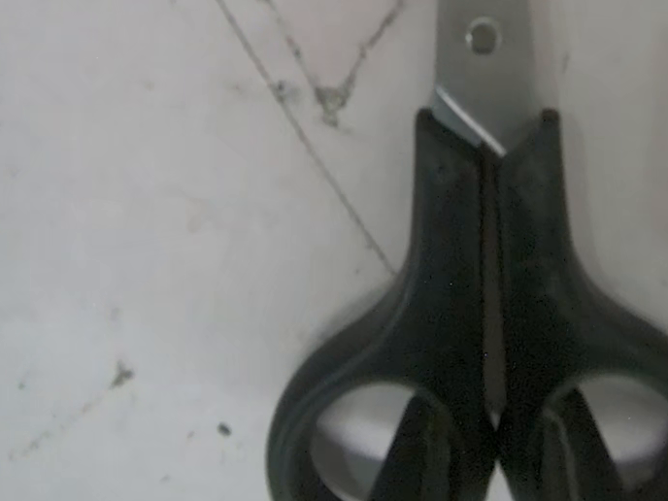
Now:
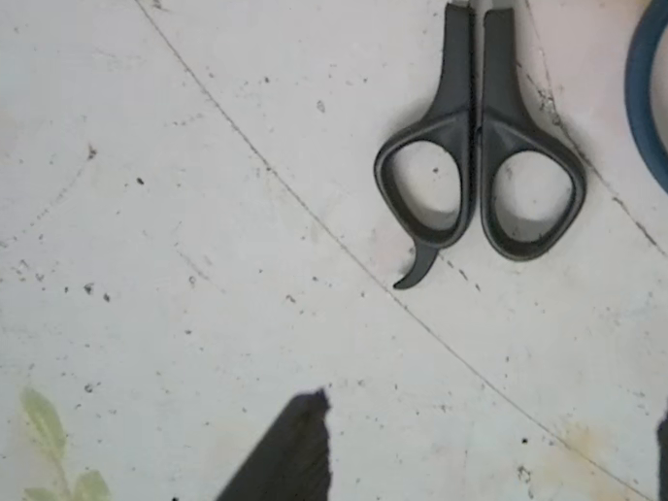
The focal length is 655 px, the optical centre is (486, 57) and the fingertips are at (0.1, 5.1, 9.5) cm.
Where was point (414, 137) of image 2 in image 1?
out of view
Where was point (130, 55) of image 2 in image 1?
[247, 207]
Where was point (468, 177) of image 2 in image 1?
out of view
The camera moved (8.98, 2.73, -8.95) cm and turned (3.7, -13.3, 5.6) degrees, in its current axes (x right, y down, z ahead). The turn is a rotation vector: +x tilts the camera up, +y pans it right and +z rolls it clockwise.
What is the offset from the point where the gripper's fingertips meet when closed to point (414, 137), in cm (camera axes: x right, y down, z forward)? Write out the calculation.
In image 1: out of view, so can't triangulate
Depth ≈ 16.5 cm
Right of the camera = (x - centre x) · depth / focal length = (414 - 486) · 16.5 / 655 = -1.8 cm
Down from the camera = (y - centre y) · depth / focal length = (137 - 57) · 16.5 / 655 = 2.0 cm
Offset = (right, down, depth) - fingertips = (-1.8, 2.0, 16.5) - (0.1, 5.1, 9.5) = (-1.9, -3.1, 7.0) cm
Between the fingers? no
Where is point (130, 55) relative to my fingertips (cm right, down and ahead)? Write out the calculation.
In image 1: (247, 207)
Lens distortion: small
Without the rotation = (247, 207) rotated by (-3.7, 13.3, -5.6) degrees = (423, 258)
Parallax in x = 423 - 130 = 293 px
Pixels from centre = 423 - 486 = -63 px
Depth = (focal length · move right - pixels from centre · move ahead) / parallax = (655 · 8.98 - (-63) · (-8.95)) / 293 = (5881.9 - 563.85) / 293 = 5318.05 / 293 = 18.2 cm
Right of the camera = (x - centre x) · depth / focal length = (130 - 486) · 18.2 / 655 = -9.9 cm
Down from the camera = (y - centre y) · depth / focal length = (55 - 57) · 18.2 / 655 = -0.1 cm
Offset = (right, down, depth) - fingertips = (-9.9, -0.1, 18.2) - (0.1, 5.1, 9.5) = (-10.0, -5.2, 8.7) cm
Between the fingers? no
